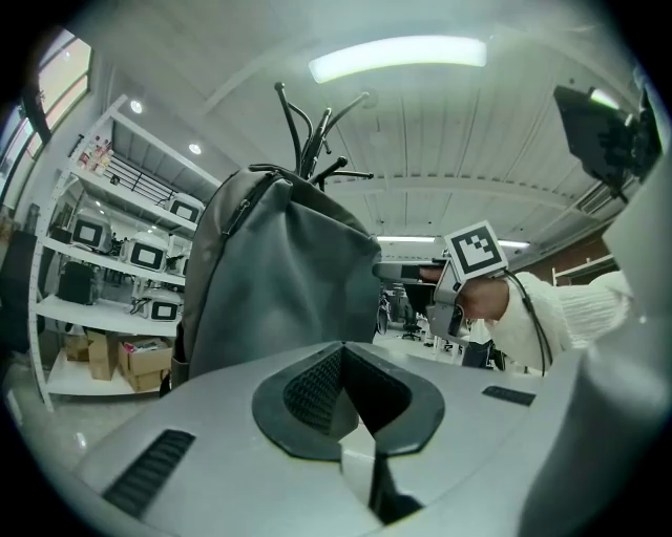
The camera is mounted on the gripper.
**How far is the point located at <278, 282> from where the picture was taken?**
Close to 0.15 meters.

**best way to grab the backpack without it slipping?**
pinch a fold or strap firmly

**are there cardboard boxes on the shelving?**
yes, on the bottom shelf

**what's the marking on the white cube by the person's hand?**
black and white square fiducial pattern

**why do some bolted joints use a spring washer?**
It keeps some tension on the joint to help stop the bolt from working loose.

